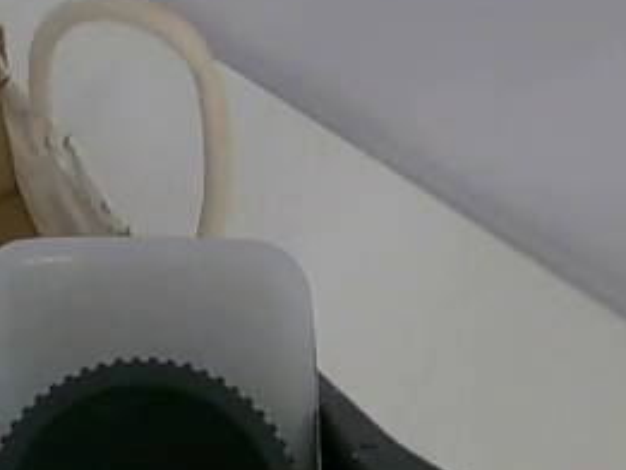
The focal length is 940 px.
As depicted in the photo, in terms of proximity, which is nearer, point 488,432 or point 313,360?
point 313,360

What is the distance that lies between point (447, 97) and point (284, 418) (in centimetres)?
49.8

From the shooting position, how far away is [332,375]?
574mm

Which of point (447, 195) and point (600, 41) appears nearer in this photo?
point (600, 41)

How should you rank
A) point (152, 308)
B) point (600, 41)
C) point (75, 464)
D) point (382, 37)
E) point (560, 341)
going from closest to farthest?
point (75, 464)
point (152, 308)
point (600, 41)
point (382, 37)
point (560, 341)

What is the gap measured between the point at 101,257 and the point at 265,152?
51.6 cm

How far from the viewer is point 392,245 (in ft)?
2.062

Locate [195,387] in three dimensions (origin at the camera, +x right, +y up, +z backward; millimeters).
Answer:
(-13, -17, -102)

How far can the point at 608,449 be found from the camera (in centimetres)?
61.0

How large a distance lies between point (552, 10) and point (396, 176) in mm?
171

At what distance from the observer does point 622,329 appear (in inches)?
25.81

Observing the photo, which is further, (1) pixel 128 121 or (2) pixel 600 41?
(1) pixel 128 121

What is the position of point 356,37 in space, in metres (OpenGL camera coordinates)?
(0.024, 0.121, -0.594)

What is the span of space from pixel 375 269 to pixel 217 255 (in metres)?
0.497

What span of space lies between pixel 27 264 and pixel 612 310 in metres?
0.595

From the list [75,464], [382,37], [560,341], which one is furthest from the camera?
[560,341]

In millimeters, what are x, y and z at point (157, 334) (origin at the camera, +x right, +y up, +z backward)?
(-20, -13, -118)

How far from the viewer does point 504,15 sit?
0.532m

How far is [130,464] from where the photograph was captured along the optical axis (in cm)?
9.8

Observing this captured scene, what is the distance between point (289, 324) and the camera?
4.83 inches

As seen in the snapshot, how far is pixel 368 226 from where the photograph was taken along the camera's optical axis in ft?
2.066

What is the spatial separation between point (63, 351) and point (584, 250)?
571 millimetres

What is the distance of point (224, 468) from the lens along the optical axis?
0.327 ft
